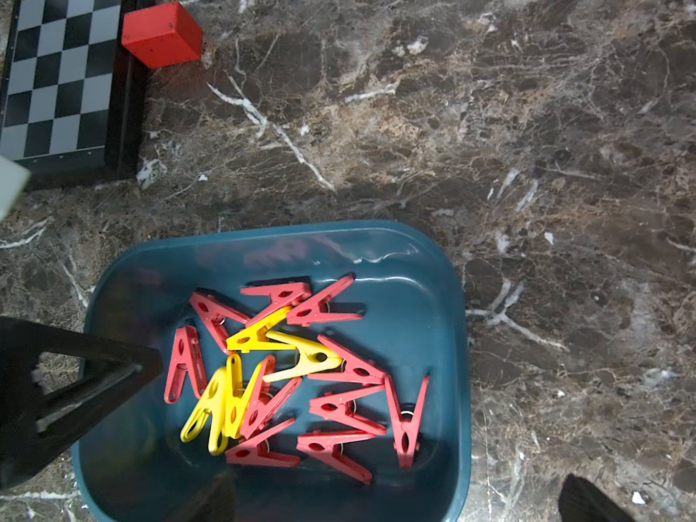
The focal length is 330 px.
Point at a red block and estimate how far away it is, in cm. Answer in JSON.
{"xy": [163, 35], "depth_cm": 28.5}
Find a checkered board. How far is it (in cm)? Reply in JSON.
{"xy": [68, 125], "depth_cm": 29.4}
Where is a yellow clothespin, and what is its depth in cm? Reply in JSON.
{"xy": [316, 357], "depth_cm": 23.9}
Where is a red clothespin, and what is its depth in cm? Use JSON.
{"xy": [186, 349], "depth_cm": 25.8}
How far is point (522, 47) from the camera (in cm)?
24.5
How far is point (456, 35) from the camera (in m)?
0.257
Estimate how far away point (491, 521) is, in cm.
21.2
